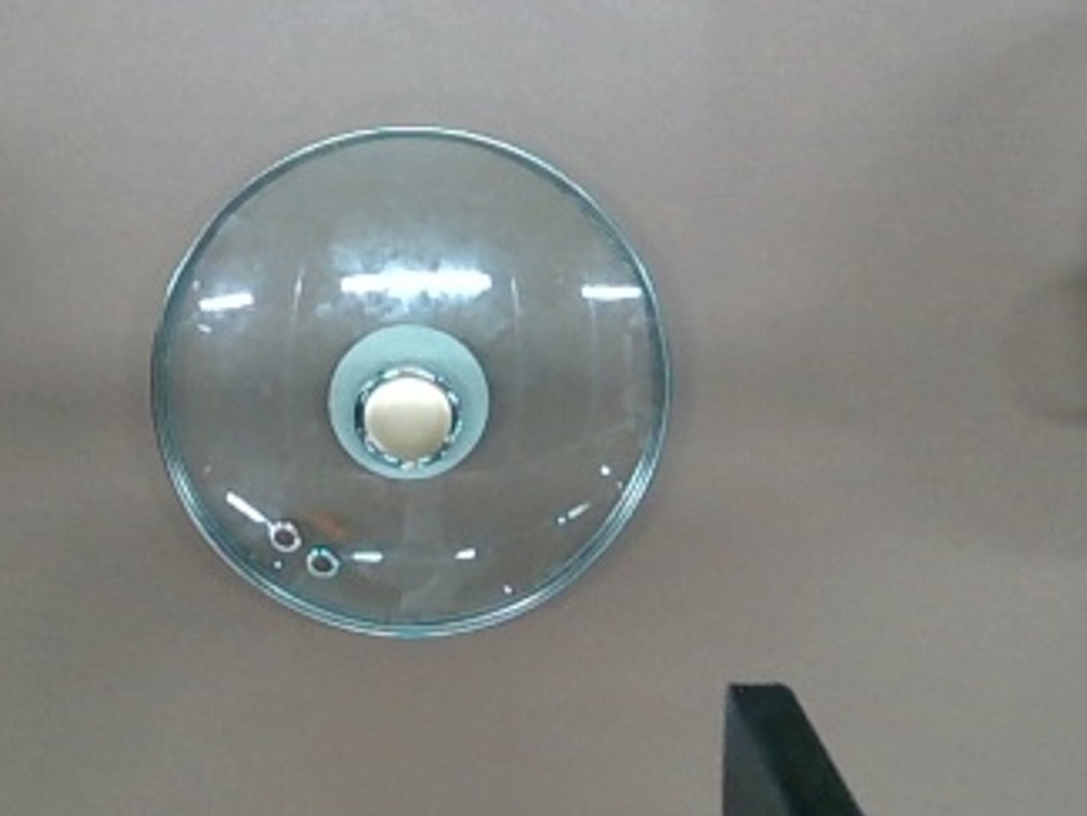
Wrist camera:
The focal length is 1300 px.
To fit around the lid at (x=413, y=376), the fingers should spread 0.237 metres.
